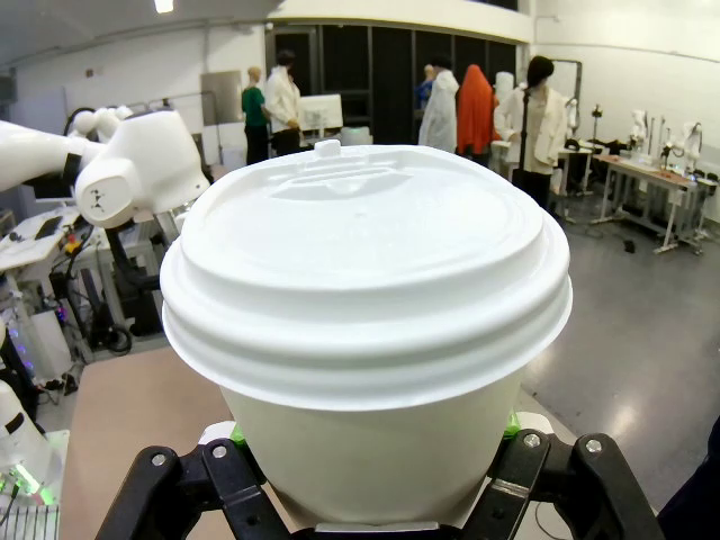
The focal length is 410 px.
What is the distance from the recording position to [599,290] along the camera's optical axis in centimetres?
285.5

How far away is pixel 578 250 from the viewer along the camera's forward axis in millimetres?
3563

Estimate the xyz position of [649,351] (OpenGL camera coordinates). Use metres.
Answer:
(1.860, -0.461, -2.146)

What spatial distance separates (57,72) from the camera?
166.87 inches

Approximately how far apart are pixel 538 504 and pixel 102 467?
729mm

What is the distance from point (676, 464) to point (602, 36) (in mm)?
6702

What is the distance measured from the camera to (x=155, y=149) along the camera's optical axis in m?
0.438

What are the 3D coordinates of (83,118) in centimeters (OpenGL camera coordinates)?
(-135.7, 79.1, -157.9)

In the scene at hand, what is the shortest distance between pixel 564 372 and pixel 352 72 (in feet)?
18.975

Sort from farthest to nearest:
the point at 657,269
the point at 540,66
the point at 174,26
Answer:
the point at 174,26
the point at 657,269
the point at 540,66

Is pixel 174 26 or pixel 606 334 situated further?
pixel 174 26

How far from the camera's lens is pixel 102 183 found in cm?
41.2

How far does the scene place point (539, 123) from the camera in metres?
2.407

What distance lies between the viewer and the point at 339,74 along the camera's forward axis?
6056 mm

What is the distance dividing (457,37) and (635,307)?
5961 mm

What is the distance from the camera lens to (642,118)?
368.5cm

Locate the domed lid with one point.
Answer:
[366, 252]

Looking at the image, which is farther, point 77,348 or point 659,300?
point 659,300
